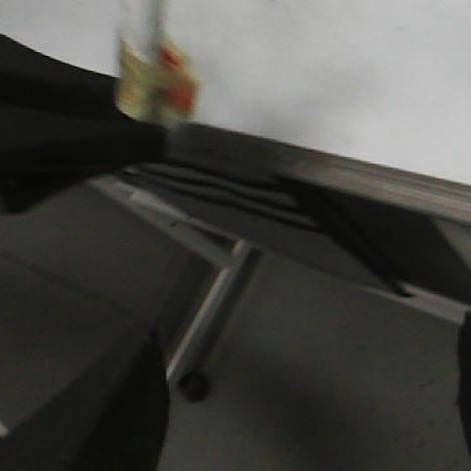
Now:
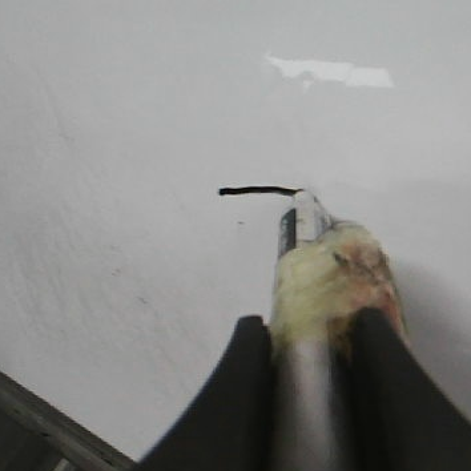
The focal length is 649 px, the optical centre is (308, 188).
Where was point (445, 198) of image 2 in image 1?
out of view
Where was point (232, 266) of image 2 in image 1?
out of view
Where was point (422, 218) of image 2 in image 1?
out of view
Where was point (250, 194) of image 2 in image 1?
out of view
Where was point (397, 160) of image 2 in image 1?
out of view
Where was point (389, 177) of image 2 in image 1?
out of view
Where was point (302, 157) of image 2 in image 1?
out of view
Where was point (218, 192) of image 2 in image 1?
out of view
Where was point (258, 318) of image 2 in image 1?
on the gripper
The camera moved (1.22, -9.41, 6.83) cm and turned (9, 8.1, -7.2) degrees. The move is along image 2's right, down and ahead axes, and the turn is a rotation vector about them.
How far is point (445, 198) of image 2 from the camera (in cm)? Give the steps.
Same point in image 1: out of view, so can't triangulate
Depth ≈ 17.8 cm
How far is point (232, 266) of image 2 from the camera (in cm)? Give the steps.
Same point in image 1: out of view, so can't triangulate
Depth ≈ 23.3 cm
